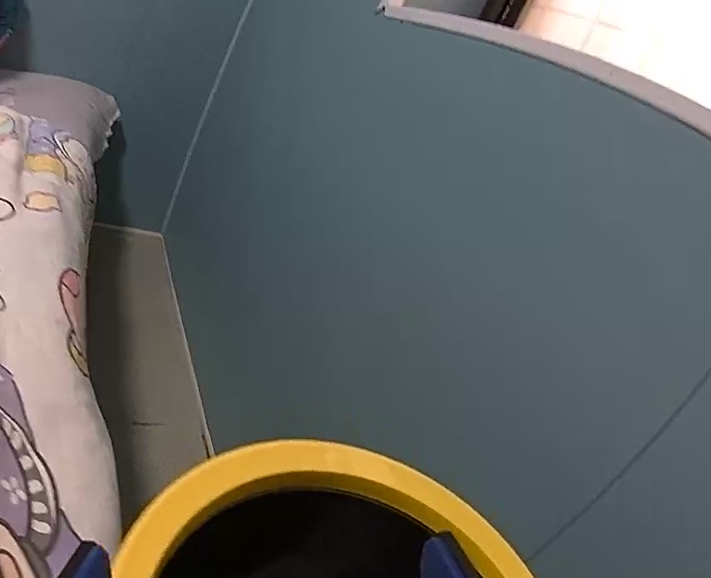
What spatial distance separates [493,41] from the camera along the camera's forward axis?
531 millimetres

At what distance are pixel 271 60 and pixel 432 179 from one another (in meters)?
0.72

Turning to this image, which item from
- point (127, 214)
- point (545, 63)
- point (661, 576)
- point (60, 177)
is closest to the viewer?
point (661, 576)

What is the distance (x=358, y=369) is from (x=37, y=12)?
134.2cm

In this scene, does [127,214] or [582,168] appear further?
[127,214]

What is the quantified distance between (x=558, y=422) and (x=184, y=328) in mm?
1056

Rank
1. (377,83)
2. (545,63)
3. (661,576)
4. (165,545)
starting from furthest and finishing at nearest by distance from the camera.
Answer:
(377,83) → (545,63) → (661,576) → (165,545)

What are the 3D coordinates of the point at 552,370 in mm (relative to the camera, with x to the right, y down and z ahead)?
(167, 60, 408)

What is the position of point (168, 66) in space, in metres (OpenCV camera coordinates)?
(-0.514, -0.698, 1.373)

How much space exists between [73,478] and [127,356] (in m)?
0.88

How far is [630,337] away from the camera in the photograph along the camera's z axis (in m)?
0.36

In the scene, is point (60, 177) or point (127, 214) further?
point (127, 214)

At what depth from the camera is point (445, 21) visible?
1.995ft

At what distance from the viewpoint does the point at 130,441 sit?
2.877 ft

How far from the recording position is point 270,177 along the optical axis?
98.3 centimetres

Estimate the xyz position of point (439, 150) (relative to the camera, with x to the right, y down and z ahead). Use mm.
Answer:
(101, -164, 585)

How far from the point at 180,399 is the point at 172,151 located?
0.86 meters

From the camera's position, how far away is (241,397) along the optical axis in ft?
2.94

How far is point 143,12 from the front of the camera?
1250 millimetres

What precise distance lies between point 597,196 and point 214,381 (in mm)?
845

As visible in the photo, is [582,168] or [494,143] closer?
[582,168]

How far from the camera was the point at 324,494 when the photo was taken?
28.9 cm

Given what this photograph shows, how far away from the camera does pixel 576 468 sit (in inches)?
14.29
